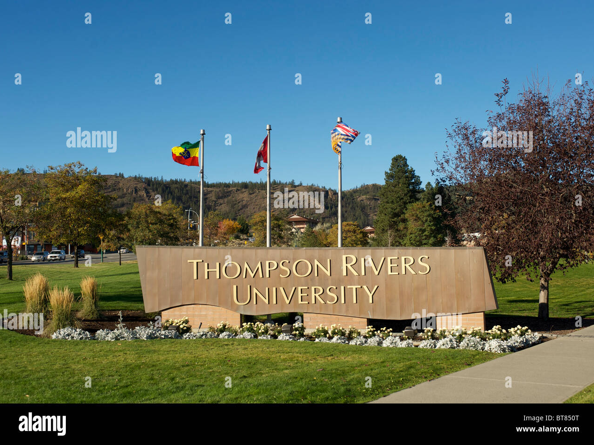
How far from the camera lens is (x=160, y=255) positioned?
587 inches

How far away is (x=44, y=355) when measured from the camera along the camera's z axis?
34.9ft

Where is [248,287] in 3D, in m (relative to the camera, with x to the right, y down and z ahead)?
(-1.50, 2.00, 14.44)

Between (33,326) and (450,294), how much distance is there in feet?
40.2

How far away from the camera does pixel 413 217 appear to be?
193 ft

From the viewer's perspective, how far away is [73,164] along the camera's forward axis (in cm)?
4330

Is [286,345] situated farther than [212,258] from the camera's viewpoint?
No

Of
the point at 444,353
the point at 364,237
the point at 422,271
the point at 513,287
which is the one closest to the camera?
the point at 444,353

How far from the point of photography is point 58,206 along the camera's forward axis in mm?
38734

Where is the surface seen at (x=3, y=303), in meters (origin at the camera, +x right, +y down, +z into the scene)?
(-12.16, 3.37, 19.55)

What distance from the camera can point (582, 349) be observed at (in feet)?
35.0

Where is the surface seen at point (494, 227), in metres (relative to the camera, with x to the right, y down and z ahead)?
(6.35, 0.16, 15.10)

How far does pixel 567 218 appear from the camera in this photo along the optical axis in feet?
44.2

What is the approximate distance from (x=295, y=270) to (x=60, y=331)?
22.3 feet

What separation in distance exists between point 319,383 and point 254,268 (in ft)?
23.0

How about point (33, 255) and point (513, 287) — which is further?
point (33, 255)

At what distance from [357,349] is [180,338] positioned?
503cm

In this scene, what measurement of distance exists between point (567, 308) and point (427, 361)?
14.1 m

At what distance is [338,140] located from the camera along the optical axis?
56.9ft

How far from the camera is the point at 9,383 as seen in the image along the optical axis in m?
8.16

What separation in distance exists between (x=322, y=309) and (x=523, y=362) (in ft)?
19.7

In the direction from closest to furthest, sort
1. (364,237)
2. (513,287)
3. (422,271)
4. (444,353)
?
(444,353) < (422,271) < (513,287) < (364,237)

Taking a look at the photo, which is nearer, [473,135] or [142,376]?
[142,376]
